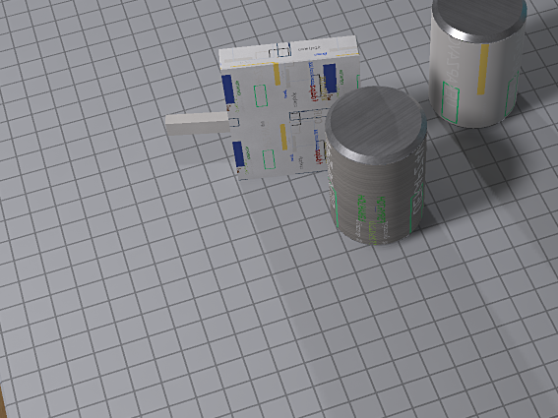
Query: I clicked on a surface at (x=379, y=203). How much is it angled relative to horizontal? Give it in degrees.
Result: 90
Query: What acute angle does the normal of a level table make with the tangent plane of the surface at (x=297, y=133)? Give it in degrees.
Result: 0
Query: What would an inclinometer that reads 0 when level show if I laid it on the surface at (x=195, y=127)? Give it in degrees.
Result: 88
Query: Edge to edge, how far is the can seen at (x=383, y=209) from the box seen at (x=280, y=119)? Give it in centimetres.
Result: 0.7
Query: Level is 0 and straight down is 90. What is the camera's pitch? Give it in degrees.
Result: 54
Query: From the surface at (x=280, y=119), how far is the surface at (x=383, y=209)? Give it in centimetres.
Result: 10.7
